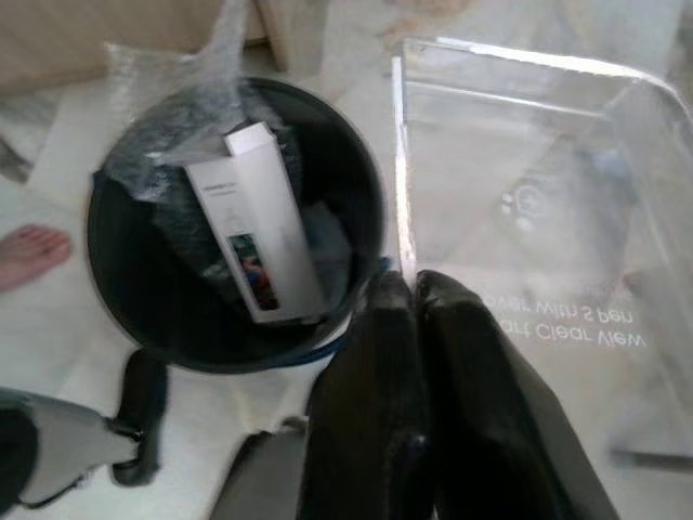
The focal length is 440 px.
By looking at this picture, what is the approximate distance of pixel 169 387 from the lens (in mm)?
660

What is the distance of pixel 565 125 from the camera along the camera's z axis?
0.508 feet

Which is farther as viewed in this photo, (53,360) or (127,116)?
(53,360)

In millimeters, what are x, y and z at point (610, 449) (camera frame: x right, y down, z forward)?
(386, 280, 641)

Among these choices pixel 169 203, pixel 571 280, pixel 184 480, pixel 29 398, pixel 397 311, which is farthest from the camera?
pixel 184 480

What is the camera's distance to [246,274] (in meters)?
0.578

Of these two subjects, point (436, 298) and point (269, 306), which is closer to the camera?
point (436, 298)

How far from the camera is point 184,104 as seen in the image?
0.427 metres

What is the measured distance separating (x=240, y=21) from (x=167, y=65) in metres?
0.098

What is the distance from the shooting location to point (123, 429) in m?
0.584

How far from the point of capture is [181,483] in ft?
2.093

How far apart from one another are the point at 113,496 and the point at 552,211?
0.736m

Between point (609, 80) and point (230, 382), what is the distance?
62.7cm

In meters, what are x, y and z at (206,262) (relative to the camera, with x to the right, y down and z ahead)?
(-0.186, 0.007, 0.583)

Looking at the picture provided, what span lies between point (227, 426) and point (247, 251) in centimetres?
27.7

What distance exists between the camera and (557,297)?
127 millimetres

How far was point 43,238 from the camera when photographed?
713 mm
